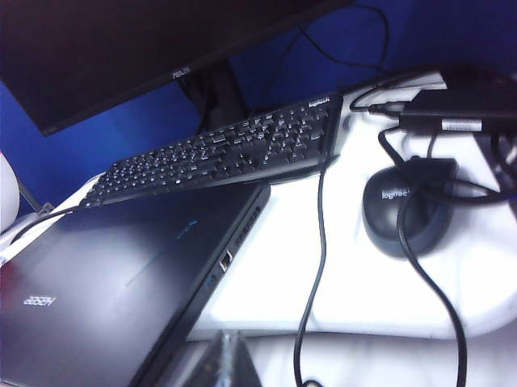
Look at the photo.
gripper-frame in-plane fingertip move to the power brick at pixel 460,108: Right by 7.3 inches and down by 1.2 inches
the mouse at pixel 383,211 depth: 9.9 inches
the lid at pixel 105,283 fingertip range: 10.9 inches
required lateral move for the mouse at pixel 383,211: Right
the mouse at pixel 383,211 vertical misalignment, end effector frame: Down by 2.4 inches
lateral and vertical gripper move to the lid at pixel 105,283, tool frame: Left by 5.4 inches and down by 6.4 inches
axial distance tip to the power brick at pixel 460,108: 10.8 inches
